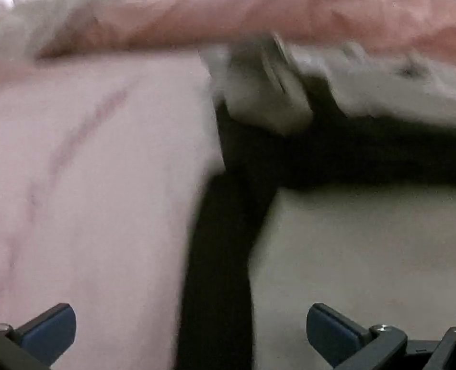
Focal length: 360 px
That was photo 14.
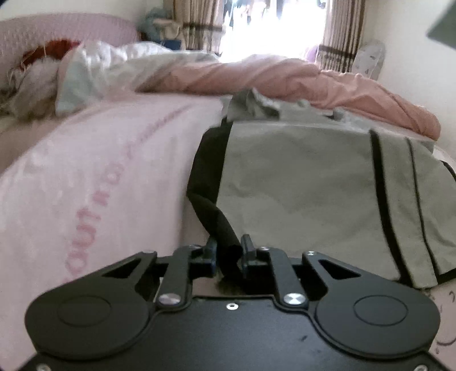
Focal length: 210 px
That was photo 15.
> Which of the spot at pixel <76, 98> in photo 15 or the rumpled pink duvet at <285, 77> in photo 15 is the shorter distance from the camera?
spot at pixel <76, 98> in photo 15
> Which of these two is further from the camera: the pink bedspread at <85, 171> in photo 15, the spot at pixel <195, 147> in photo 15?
spot at pixel <195, 147> in photo 15
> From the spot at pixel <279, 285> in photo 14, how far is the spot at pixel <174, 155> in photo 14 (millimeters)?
152
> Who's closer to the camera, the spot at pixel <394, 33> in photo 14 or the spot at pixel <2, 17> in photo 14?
spot at pixel <2, 17> in photo 14
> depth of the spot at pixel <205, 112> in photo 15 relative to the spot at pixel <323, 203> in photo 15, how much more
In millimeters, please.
238
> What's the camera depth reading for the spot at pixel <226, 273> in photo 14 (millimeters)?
175
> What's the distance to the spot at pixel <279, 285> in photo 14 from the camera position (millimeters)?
168
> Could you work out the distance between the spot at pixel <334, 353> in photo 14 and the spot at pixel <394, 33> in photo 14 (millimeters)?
784
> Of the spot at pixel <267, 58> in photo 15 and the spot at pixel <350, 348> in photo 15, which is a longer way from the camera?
spot at pixel <267, 58> in photo 15
